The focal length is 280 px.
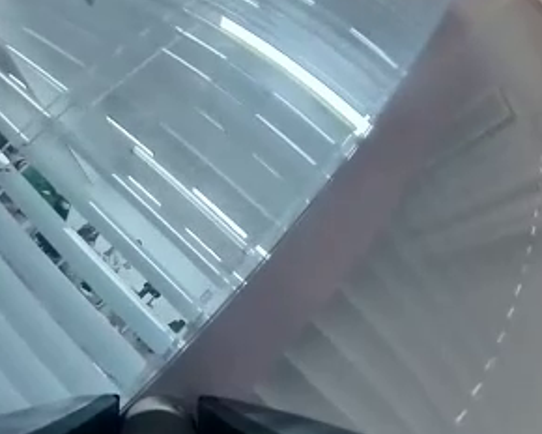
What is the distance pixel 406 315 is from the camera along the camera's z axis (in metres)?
0.171

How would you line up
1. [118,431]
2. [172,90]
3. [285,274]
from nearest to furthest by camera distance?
[118,431]
[285,274]
[172,90]

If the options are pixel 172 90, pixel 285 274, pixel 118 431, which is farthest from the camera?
pixel 172 90

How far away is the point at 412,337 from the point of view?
16.9 centimetres

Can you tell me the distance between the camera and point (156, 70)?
0.584ft

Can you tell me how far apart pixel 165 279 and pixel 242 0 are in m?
0.237

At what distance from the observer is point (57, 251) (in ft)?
0.398

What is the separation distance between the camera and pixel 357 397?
148mm

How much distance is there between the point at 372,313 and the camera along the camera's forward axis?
0.163 metres

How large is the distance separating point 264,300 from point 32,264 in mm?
125

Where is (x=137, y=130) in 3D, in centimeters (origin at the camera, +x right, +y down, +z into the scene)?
(-7.8, -5.7, 15.9)

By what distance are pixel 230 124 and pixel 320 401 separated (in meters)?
0.169

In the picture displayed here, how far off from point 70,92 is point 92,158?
59mm

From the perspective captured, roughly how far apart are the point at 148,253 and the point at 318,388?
0.118 meters

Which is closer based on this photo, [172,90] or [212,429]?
[212,429]

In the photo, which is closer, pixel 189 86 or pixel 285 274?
pixel 285 274

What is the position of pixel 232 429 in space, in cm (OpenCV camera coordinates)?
(-0.7, 6.6, 7.5)

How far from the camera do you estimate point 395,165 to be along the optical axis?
168 millimetres

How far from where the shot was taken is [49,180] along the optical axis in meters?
0.132

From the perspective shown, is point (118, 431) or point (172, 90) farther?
point (172, 90)

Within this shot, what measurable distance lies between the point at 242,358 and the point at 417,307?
4.79 inches

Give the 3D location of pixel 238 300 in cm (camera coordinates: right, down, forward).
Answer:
(-1.2, 3.4, 11.5)

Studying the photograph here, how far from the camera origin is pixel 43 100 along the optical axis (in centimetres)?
14.6
